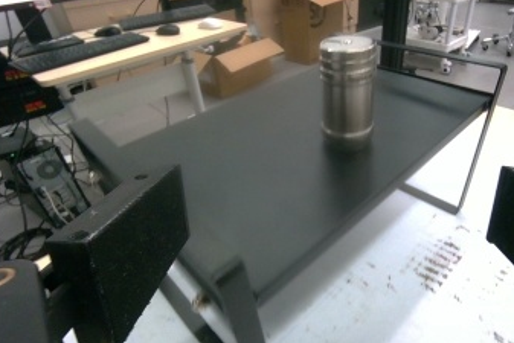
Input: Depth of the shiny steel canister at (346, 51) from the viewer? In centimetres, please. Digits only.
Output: 21.6
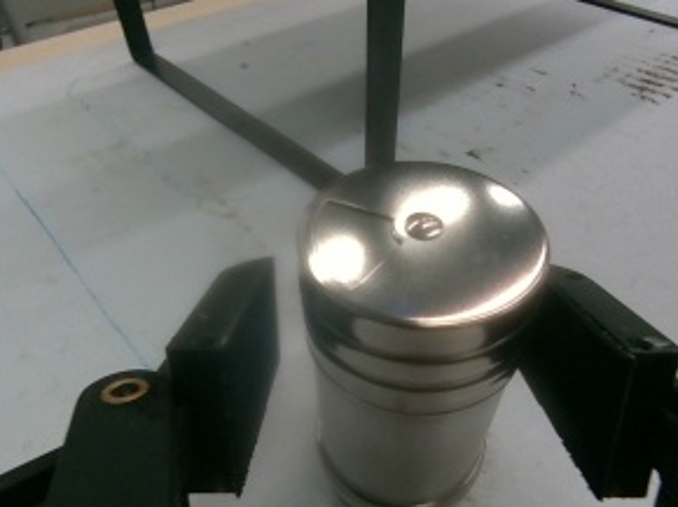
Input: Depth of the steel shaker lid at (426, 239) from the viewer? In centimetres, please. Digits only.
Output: 7.1
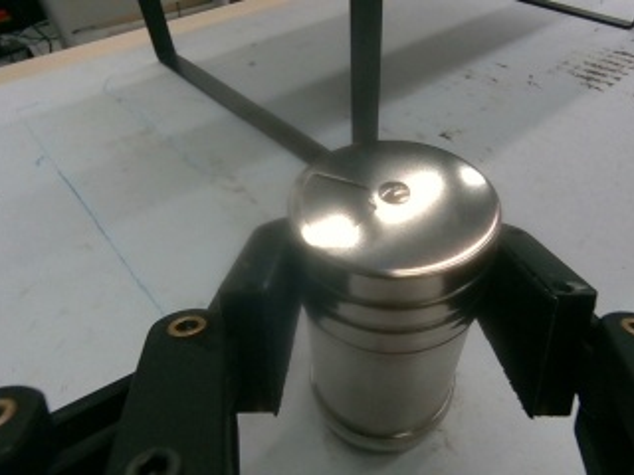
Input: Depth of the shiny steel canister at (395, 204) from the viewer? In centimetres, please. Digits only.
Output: 6.9
